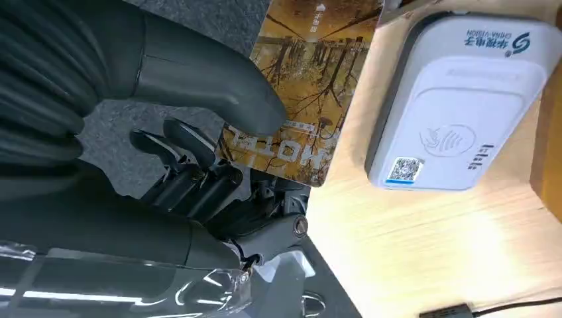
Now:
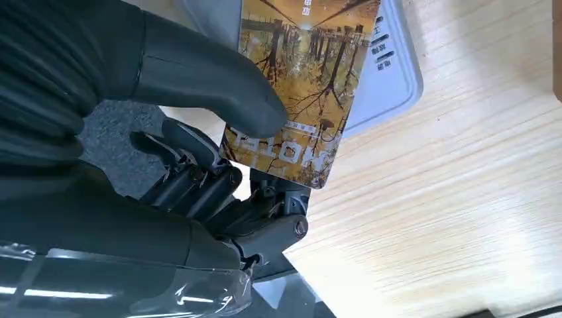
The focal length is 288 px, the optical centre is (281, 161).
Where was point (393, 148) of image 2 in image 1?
[409, 205]
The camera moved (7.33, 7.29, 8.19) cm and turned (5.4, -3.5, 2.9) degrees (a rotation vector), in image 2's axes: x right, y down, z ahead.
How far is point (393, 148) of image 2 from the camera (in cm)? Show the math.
Same point in image 1: (409, 205)
Lens distortion: small
With the camera's turn undone = (409, 205) rotated by (-5.4, 3.5, -2.9) degrees = (436, 228)
Parallax in y = 228 − 148 = 80 px
Pixels from centre = 228 − 161 = 67 px
Depth = (focal length × move down − pixels from centre × move ahead) / parallax = (288 × 7.29 − 67 × 8.19) / 80 = (2099.52 − 548.73) / 80 = 1550.79 / 80 = 19.4 cm
